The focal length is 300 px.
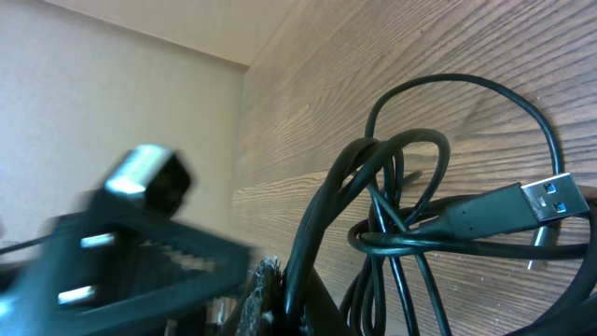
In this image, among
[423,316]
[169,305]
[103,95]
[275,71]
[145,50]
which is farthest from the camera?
[145,50]

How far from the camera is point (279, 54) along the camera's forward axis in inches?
27.11

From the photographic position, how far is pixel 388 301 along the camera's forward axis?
0.969 ft

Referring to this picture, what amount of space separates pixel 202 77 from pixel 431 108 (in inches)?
31.28

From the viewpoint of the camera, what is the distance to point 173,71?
0.886 metres

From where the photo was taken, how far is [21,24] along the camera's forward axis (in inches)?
28.52

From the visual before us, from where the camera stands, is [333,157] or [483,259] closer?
[483,259]

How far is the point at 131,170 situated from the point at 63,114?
74.5cm

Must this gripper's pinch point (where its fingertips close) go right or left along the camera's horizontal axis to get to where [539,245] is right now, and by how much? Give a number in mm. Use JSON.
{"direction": "right", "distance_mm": 149}

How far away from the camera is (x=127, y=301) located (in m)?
0.110

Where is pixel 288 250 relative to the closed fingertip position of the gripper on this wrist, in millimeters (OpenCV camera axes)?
(-12, 107, 415)

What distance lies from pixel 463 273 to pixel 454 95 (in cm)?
14.5

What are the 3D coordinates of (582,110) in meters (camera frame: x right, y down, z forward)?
(0.169, -0.033, 0.177)

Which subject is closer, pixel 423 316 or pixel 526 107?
pixel 526 107

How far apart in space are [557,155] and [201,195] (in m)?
0.819

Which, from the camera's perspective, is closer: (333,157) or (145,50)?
(333,157)

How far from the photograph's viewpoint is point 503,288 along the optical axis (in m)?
0.203

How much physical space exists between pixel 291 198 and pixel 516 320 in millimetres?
370

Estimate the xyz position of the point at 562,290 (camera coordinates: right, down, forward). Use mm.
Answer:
(155, 73, 175)

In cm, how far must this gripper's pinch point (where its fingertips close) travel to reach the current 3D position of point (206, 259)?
4.7

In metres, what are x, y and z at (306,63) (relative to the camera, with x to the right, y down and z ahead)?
(0.019, -0.187, 0.546)

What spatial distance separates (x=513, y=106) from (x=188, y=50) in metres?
0.895

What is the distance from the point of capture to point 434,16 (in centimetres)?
28.9

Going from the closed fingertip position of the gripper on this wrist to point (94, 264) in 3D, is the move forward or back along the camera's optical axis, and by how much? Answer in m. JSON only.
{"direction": "forward", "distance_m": 0.025}

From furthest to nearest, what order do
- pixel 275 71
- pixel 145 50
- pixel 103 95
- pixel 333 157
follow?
pixel 145 50 > pixel 103 95 > pixel 275 71 > pixel 333 157

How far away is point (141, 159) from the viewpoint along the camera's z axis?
7.78 inches

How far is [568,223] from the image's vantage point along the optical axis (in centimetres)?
17.6
